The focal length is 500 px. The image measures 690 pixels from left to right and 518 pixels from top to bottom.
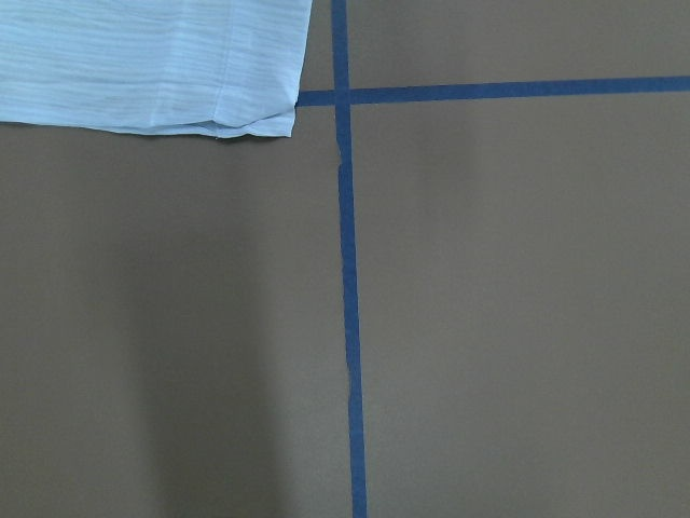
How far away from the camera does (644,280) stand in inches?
13.49

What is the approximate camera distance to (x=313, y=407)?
0.340 meters

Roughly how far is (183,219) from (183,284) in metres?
0.043

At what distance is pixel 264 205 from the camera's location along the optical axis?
1.092 ft

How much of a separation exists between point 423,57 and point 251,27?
0.376 ft

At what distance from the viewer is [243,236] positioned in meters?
0.333

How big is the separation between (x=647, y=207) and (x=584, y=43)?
11.9 centimetres

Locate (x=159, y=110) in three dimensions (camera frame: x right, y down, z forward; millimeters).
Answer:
(-122, -95, 324)

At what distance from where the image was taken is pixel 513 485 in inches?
13.64

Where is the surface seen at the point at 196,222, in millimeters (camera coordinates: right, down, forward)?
(-100, -23, 332)

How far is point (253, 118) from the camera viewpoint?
326 mm

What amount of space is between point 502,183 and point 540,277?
69 millimetres

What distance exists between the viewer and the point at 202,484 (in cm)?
34.0

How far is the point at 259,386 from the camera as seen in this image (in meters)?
0.338

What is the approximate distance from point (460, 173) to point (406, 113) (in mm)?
54

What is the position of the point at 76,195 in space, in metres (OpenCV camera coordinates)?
(-0.178, -0.041, 0.329)

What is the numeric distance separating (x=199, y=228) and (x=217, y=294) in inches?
1.79

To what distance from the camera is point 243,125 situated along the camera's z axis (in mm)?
327
